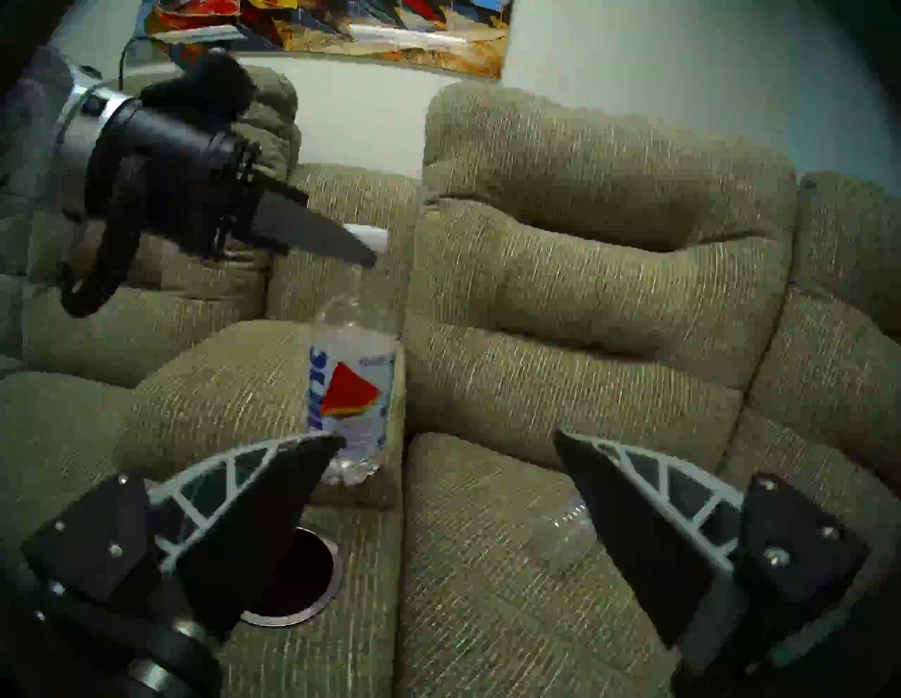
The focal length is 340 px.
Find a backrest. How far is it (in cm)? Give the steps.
Position in the image: (602, 262)
Edge pixels: (414, 251), (772, 330)
Apparent size = sqrt((772 - 414)^2 + (330 - 251)^2) = 367 px
Actual size ≈ 63.7 cm
Depth = focal length * actual size / apparent size = 340 * 63.7 / 367 = 59.0 cm
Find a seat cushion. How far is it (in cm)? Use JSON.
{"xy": [495, 621], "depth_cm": 29.9}
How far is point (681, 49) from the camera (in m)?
0.848
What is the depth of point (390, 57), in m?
0.840
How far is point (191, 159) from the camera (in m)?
0.162
